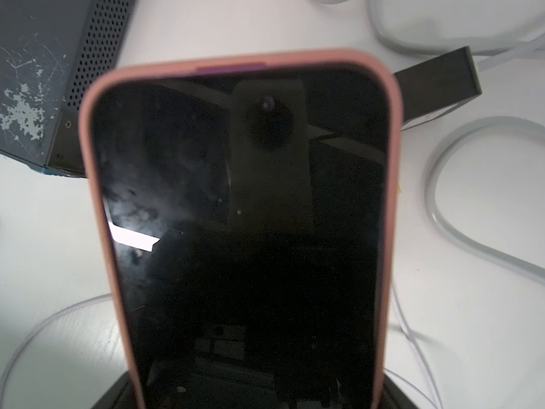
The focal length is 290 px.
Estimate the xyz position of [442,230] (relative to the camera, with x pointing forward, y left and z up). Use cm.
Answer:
(24.8, -13.8, -2.0)

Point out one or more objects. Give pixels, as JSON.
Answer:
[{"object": "phone", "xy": [239, 256]}]

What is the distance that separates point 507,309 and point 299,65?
0.279 meters

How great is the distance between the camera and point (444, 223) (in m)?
0.248

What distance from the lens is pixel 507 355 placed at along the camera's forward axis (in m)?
0.245

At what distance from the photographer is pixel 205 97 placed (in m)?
0.068

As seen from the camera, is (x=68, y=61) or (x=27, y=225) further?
(x=27, y=225)

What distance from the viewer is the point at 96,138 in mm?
69

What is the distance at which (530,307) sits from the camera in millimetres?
247

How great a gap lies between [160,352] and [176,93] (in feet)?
0.214

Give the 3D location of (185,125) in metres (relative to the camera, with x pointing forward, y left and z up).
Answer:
(0.069, 0.021, 0.017)

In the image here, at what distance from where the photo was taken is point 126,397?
7.8cm

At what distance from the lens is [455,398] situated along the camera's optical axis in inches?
9.55

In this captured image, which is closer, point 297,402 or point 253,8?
point 297,402

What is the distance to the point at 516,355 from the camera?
9.64 inches

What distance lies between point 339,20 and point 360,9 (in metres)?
0.019

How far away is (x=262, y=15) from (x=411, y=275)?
240mm

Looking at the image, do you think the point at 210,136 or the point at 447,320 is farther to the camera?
the point at 447,320
